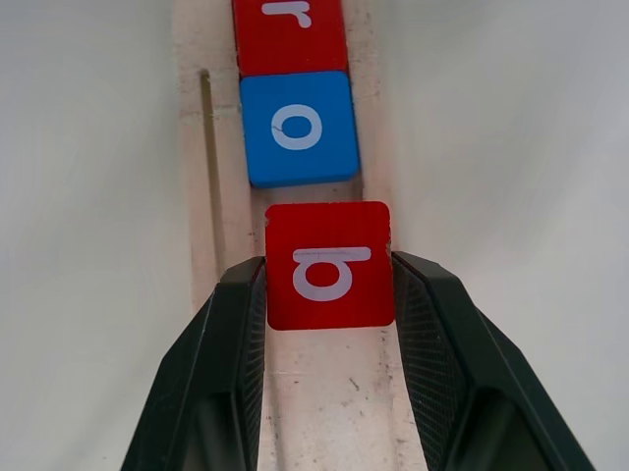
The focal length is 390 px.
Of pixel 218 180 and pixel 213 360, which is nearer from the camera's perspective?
pixel 213 360

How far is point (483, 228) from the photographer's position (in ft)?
0.391

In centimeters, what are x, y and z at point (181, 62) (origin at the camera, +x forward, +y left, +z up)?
(11.5, 3.8, 5.1)

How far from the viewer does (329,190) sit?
11.5cm

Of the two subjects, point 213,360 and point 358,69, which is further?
point 358,69

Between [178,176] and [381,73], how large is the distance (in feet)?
0.229

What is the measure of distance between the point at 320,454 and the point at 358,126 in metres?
0.095

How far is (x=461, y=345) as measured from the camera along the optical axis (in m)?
0.062

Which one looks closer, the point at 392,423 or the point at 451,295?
the point at 451,295

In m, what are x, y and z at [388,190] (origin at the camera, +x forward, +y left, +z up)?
(0.114, -0.023, 0.013)

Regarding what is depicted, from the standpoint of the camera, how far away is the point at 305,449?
0.109 meters

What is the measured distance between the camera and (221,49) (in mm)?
115

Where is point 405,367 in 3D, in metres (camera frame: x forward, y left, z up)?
(0.093, -0.023, -0.032)

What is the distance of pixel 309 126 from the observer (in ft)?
0.360

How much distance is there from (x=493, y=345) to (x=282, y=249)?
0.051 metres

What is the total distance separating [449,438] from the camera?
6.4 cm

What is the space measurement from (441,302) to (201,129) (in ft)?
0.269

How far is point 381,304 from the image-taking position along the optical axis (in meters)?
0.095

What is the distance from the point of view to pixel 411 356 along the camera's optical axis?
0.284 feet

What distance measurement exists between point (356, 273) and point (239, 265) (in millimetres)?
28

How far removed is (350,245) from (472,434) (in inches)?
1.88
